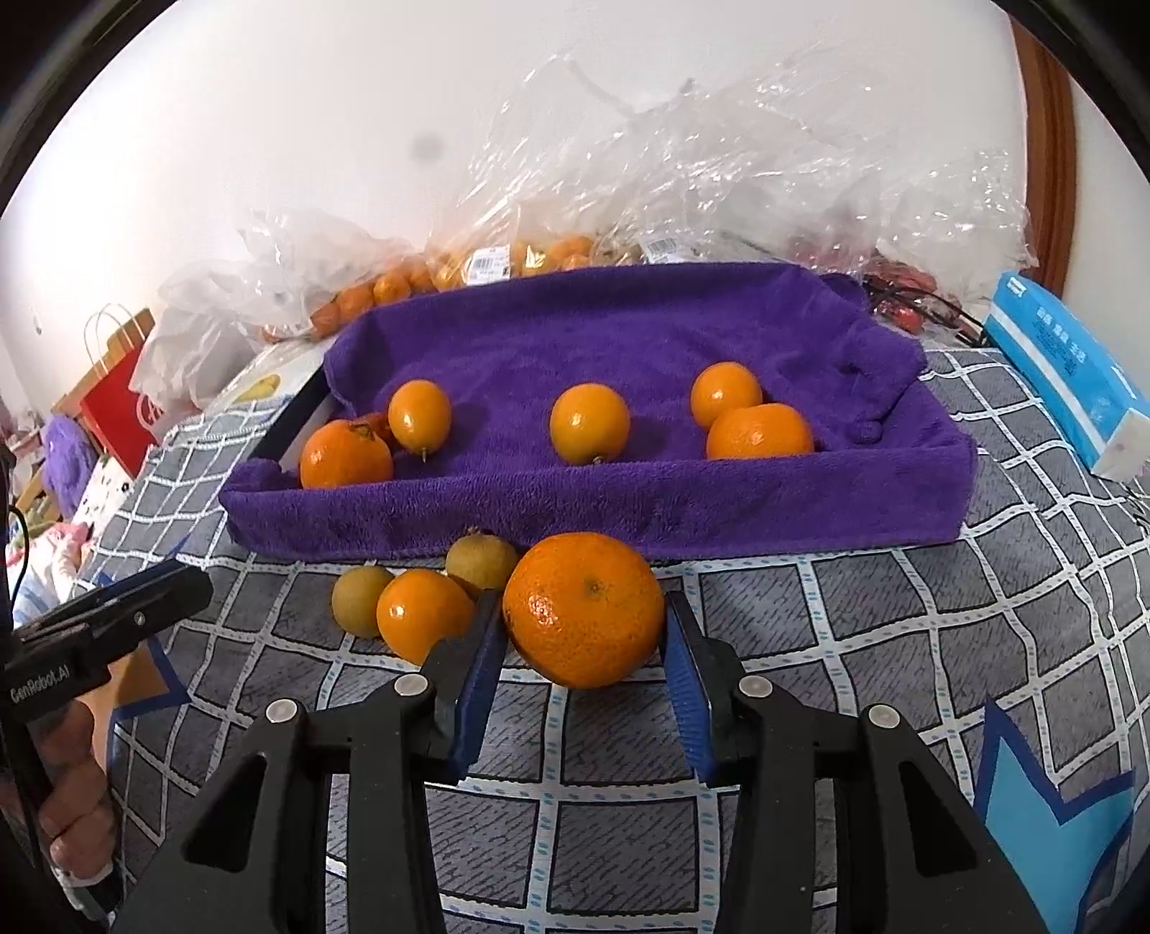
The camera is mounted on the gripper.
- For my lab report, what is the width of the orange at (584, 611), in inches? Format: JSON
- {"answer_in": 1.5}
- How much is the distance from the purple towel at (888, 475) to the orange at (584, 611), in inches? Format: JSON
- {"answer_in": 4.4}
